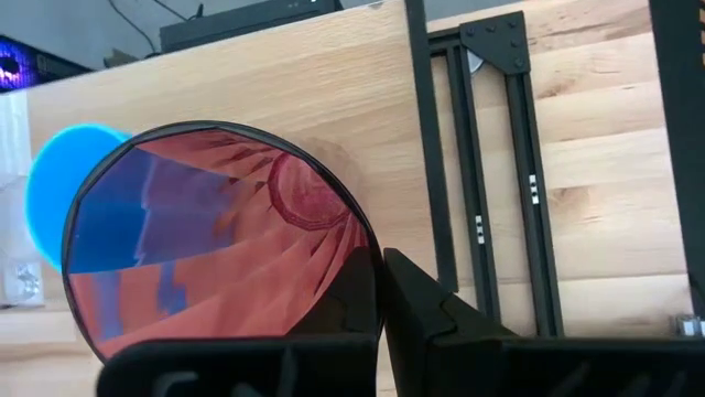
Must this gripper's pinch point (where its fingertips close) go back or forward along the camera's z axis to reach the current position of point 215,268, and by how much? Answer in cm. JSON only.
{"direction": "forward", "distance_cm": 4.2}

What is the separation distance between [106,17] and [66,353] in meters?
1.564

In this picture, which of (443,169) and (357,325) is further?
(443,169)

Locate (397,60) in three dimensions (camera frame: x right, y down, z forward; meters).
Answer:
(0.033, -0.099, 0.251)

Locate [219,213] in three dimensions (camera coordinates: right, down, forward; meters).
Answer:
(-0.056, 0.005, 0.154)

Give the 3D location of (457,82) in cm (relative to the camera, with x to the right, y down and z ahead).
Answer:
(11.1, -12.3, 37.0)

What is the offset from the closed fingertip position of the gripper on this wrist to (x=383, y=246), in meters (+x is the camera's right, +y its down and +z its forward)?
(0.013, 0.013, 0.143)

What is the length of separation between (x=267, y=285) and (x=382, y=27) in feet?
0.656

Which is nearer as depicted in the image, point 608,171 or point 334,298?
point 334,298

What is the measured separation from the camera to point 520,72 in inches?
13.72

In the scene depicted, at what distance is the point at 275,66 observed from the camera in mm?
274

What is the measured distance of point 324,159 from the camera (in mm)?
262

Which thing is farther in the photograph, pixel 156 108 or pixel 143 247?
pixel 156 108

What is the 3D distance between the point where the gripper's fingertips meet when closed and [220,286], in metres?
0.077

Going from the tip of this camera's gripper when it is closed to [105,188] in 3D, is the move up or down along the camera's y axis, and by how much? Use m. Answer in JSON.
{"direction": "up", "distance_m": 0.023}

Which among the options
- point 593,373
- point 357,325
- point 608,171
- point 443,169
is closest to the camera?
point 593,373

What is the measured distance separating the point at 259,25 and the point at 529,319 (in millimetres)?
799

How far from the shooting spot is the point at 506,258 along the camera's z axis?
368 mm

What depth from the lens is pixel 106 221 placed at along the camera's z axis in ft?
0.437

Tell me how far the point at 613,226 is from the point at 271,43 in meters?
0.358

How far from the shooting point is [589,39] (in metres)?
0.355

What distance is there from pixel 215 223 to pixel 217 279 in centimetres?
2.4

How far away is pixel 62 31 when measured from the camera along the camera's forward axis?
1.572 m

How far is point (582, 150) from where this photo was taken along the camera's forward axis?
1.167ft

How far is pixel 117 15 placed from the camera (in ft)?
4.940

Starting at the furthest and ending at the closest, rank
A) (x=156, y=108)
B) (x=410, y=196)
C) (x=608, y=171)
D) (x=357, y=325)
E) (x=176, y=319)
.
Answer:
(x=608, y=171) > (x=156, y=108) > (x=410, y=196) > (x=176, y=319) > (x=357, y=325)

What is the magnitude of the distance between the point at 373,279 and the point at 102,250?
4.36 inches
